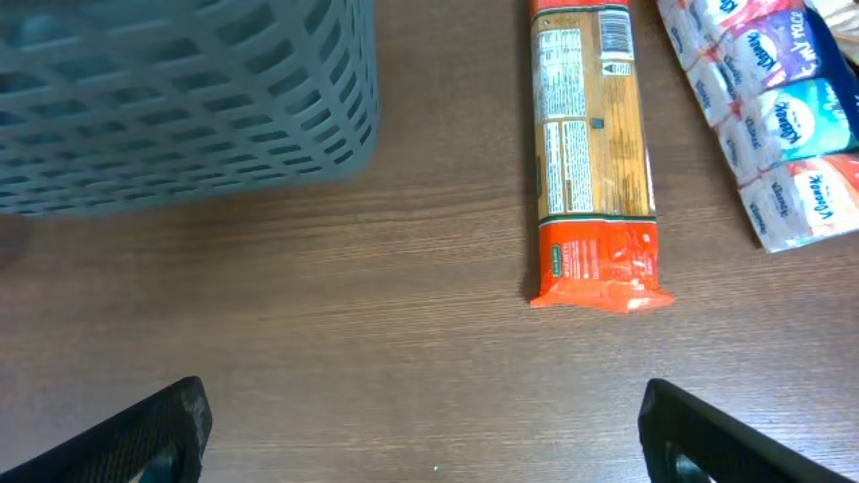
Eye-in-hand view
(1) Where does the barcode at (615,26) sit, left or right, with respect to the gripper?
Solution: right
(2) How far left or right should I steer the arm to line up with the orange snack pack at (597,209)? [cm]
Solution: right: 12.6 centimetres
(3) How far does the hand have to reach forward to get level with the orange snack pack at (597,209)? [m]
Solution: 0.231 metres
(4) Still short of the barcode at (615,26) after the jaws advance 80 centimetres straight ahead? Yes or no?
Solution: no
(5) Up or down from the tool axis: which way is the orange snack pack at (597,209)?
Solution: down
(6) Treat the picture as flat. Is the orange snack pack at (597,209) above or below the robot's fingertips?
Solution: above
